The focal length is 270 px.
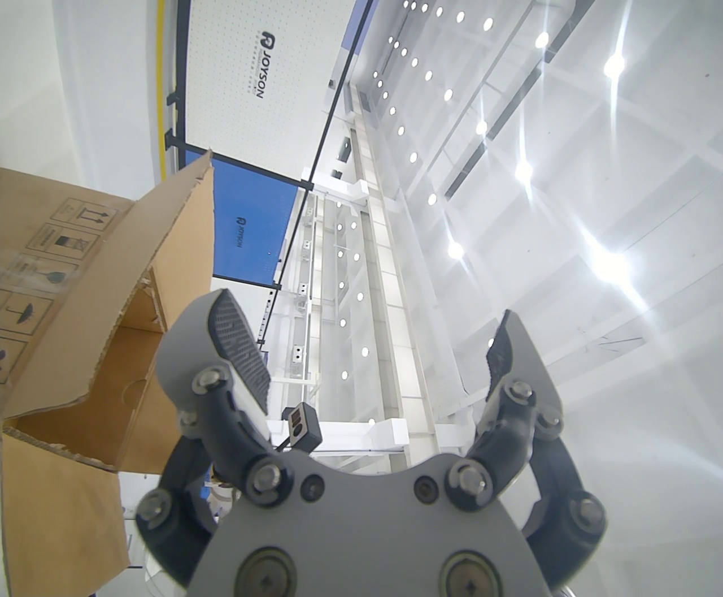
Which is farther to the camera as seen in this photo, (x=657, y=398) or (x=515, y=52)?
(x=515, y=52)

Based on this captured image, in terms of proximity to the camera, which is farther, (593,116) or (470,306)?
(470,306)

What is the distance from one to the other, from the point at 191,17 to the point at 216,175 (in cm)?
103.6

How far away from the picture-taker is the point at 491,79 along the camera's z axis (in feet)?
15.553

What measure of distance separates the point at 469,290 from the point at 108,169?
4823 mm

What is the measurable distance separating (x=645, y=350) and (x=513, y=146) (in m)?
3.652

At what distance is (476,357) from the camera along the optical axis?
15.212 feet

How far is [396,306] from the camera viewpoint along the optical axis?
5.927 metres

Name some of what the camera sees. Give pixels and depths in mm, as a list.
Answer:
- ceiling (565,169): 3734 mm

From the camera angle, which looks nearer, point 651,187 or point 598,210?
point 651,187

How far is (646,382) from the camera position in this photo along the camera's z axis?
2718 millimetres

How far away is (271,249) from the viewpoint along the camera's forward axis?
2.961m

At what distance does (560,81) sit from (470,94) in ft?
5.966

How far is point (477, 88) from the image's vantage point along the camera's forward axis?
4.988 metres

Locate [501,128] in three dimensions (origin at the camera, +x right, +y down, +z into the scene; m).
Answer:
(2.355, -3.032, 4.696)

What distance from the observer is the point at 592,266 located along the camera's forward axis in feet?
11.182

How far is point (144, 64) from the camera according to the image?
4.793 ft

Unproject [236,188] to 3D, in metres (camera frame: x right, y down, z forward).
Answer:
(-1.177, -0.979, 2.364)
